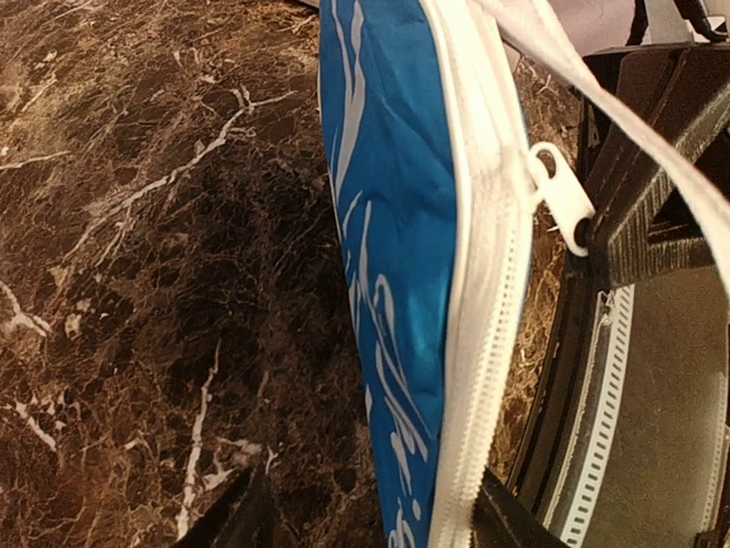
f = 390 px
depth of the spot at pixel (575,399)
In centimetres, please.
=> ~31.3 centimetres
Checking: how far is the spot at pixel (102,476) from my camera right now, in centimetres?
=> ~17.9 centimetres
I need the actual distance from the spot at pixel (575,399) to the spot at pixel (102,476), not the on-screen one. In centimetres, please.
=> ~38.1 centimetres
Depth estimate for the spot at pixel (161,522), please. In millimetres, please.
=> ~183 millimetres
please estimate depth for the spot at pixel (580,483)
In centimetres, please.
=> ~28.6 centimetres
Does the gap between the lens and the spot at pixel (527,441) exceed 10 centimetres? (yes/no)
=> yes
